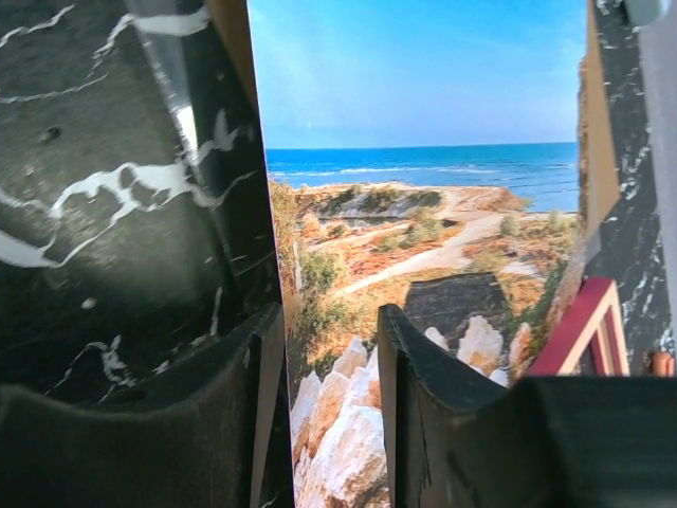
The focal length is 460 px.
closer to camera: point <544, 247> or point <246, 388>?
point <246, 388>

Does the camera see point <61, 28> from a shorter distance than point <352, 283>?
yes

What's the depth to point <165, 177> in centimetres?
15 cm

Is point <624, 430> or point <676, 248> the nearer one?
point <624, 430>

